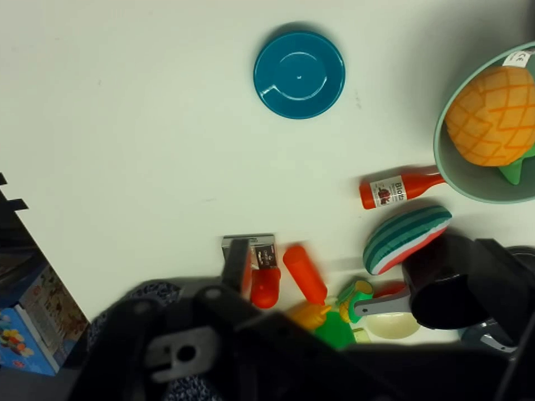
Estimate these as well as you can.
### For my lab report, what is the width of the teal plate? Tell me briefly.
About 3.9 inches.

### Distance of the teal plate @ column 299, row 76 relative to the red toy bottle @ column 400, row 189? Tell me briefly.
That's roughly 7.1 inches.

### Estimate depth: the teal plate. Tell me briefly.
It's about 17.6 inches away.

